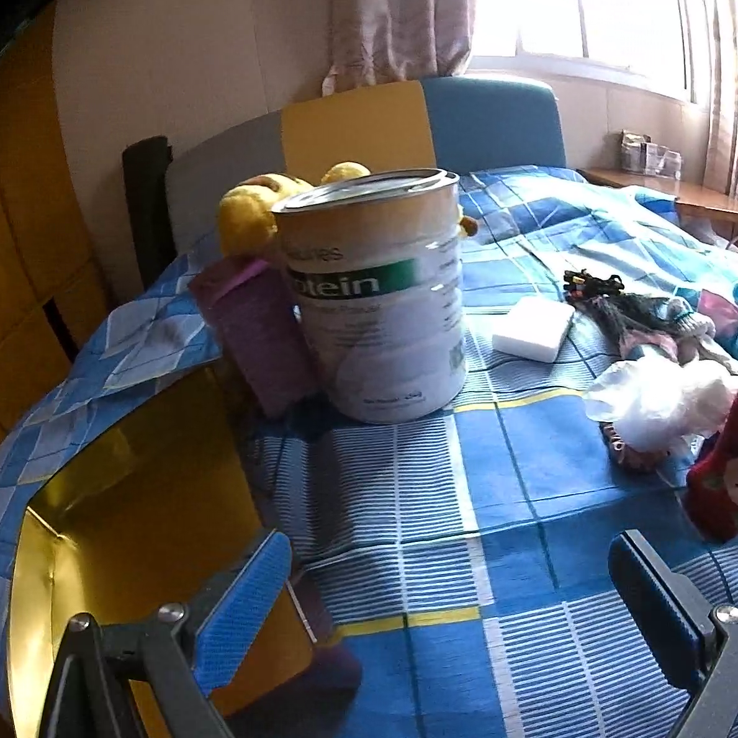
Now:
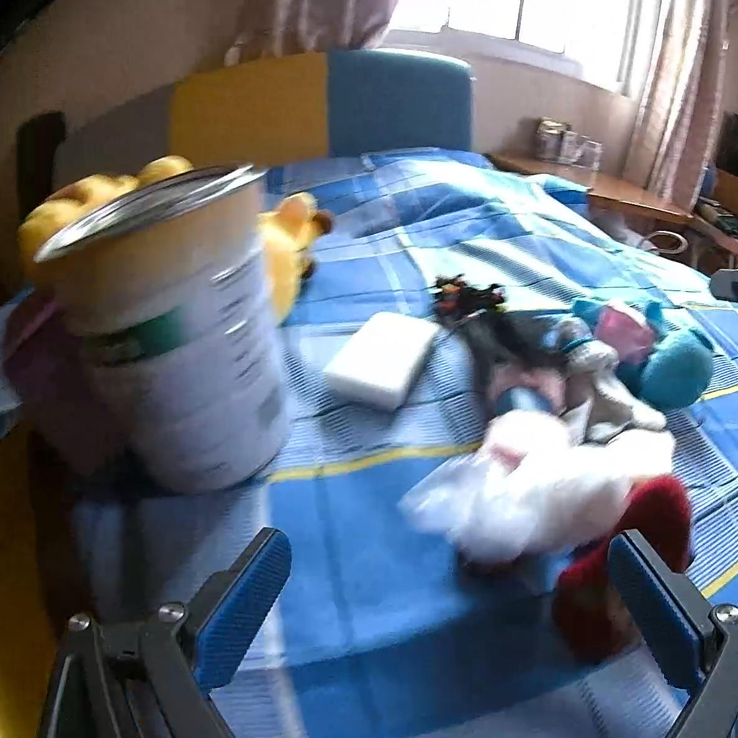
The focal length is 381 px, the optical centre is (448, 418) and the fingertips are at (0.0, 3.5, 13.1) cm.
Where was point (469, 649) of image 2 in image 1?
[624, 527]
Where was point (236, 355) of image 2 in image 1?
[444, 304]
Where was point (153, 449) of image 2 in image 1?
[361, 377]
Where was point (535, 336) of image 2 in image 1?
[652, 309]
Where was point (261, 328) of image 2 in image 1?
[459, 288]
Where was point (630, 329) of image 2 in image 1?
[723, 307]
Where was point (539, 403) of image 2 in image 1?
[661, 353]
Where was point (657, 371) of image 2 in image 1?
out of view
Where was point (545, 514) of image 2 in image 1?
[680, 401]
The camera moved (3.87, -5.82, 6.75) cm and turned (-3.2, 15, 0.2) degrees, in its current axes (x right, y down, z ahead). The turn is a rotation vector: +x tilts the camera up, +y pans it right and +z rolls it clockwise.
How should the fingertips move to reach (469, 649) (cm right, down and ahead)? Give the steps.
Match in image 1: (624, 527)
Lens distortion: too large to triangulate
Depth by eye ≈ 15.6 cm
Right of the camera ≈ 1.0 cm
Down from the camera ≈ 11.0 cm
Offset = (right, down, depth) - fingertips = (1.0, 11.0, 15.6) - (0.0, 3.5, 13.1) = (1.0, 7.5, 2.5) cm
Would the fingertips close on that exact spot? no
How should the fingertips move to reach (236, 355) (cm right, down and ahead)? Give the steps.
Match in image 1: (444, 304)
Lens distortion: too large to triangulate
Depth by eye ≈ 16.1 cm
Right of the camera ≈ -10.2 cm
Down from the camera ≈ -3.0 cm
Offset = (right, down, depth) - fingertips = (-10.2, -3.0, 16.1) - (0.0, 3.5, 13.1) = (-10.2, -6.5, 3.0) cm
Would the fingertips close on that exact spot? no
